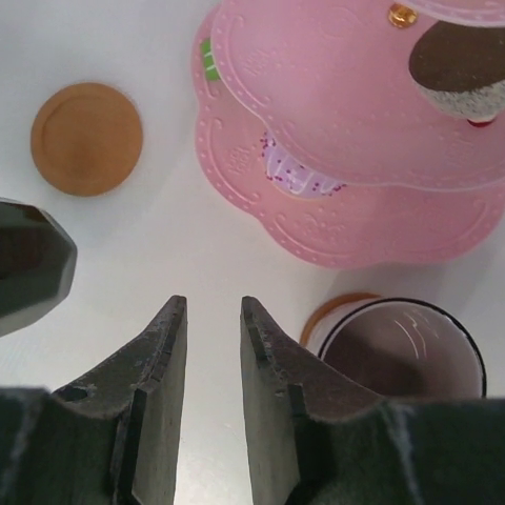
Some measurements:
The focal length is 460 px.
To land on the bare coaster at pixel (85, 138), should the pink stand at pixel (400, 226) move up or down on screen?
up
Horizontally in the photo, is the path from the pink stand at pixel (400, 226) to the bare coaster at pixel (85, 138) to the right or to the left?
left
